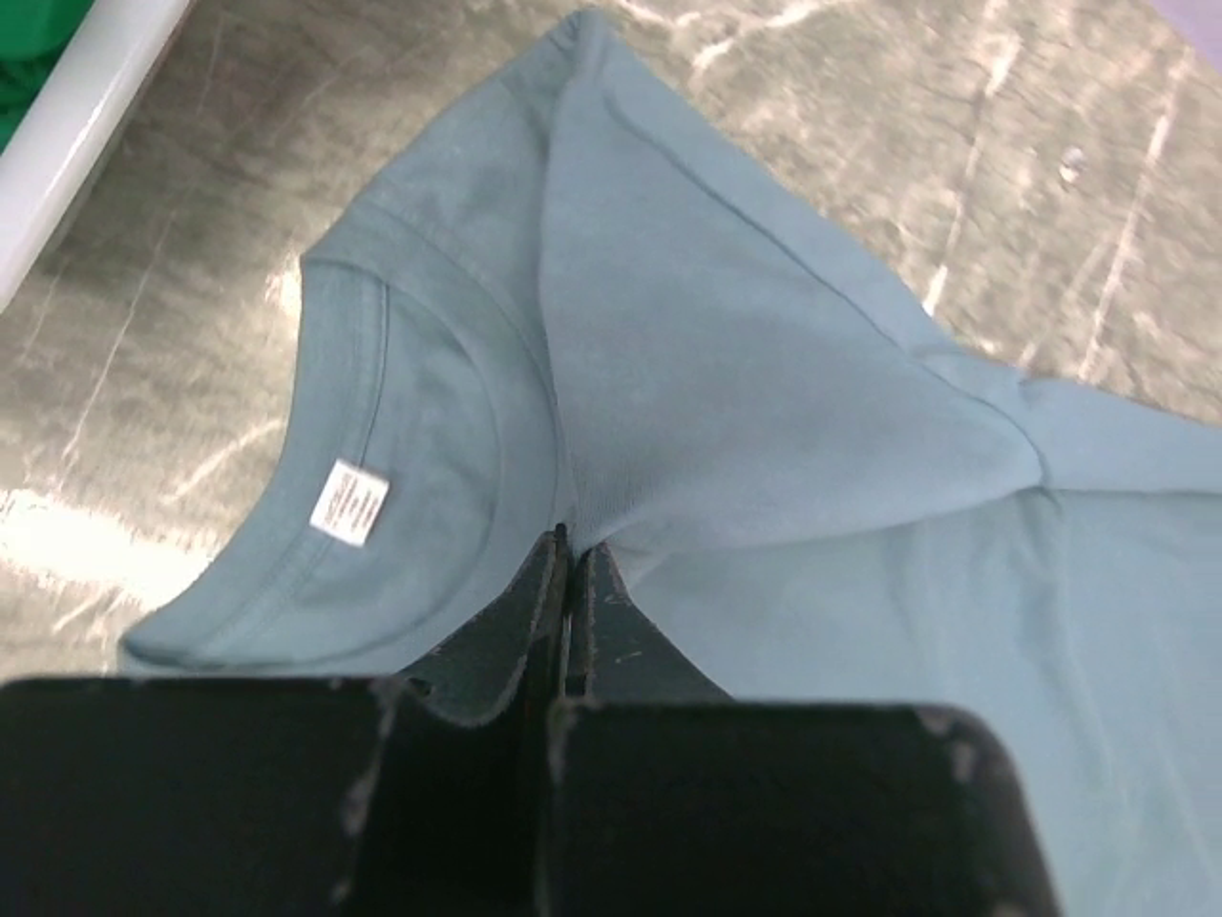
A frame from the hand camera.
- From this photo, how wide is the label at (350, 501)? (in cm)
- 2.1 cm
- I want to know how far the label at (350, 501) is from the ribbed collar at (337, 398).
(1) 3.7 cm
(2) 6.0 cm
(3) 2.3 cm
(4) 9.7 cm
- 1
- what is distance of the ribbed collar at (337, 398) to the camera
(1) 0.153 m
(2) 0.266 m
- 2
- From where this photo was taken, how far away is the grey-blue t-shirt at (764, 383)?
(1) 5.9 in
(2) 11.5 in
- 2
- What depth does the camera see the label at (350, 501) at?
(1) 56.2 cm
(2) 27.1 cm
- 2
